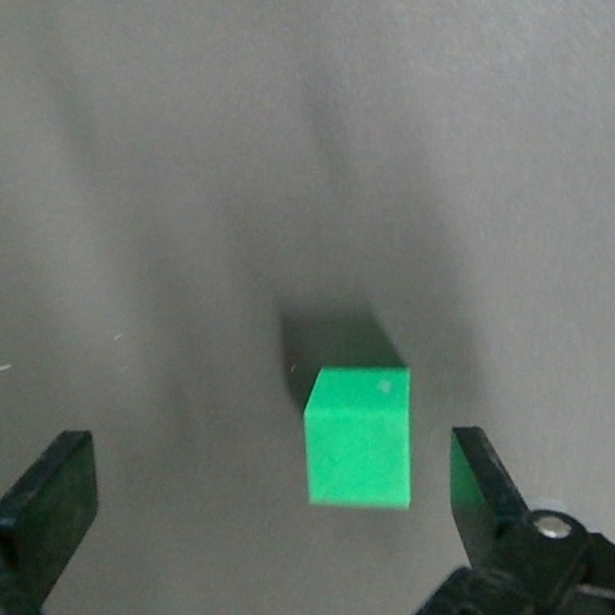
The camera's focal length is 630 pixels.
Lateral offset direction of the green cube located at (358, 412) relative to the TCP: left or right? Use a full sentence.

With respect to the fingers, the green cube located at (358, 412) is located on the right.

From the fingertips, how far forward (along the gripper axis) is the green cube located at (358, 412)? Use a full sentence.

The forward distance from the fingertips along the gripper's axis to the green cube located at (358, 412) is 43 mm.

